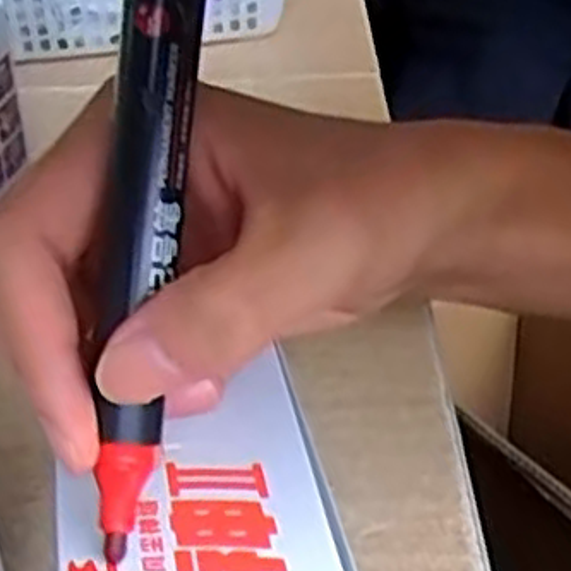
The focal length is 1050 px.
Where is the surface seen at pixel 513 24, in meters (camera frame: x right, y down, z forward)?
(0.220, -0.252, 1.062)

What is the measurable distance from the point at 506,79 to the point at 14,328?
2.916ft

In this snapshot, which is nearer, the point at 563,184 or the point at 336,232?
the point at 336,232

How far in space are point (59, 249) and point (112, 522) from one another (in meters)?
0.06

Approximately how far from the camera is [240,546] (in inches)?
8.37

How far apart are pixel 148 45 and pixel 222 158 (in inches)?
1.15

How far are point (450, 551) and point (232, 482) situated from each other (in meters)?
0.12

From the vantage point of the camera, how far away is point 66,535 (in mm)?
213

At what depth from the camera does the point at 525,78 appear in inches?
40.02

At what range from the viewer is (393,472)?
35.7 centimetres

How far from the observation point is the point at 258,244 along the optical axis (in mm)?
202

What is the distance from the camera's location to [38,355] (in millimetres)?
198

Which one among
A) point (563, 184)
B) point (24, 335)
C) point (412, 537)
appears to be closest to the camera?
point (24, 335)

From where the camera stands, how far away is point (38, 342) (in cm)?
19.8

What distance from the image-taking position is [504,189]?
0.891 feet

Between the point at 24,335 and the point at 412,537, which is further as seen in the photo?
the point at 412,537

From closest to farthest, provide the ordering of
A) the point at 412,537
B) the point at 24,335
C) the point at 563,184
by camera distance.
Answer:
1. the point at 24,335
2. the point at 563,184
3. the point at 412,537

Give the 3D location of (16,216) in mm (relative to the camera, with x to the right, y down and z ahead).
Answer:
(-52, -13, 202)

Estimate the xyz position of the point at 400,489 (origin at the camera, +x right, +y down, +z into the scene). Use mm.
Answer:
(38, 68, 351)

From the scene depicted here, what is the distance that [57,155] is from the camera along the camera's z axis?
0.705 ft

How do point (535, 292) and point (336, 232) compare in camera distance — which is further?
point (535, 292)

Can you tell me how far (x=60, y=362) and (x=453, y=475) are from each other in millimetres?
191

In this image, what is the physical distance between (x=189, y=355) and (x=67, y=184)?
44 mm
